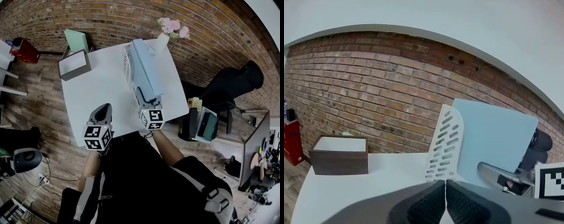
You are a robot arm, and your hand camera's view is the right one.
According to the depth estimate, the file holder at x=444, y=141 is 11 inches from the camera.
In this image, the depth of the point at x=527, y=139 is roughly 5 inches.
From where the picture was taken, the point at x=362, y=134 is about 29 inches away.
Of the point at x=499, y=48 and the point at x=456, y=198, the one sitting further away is the point at x=499, y=48.
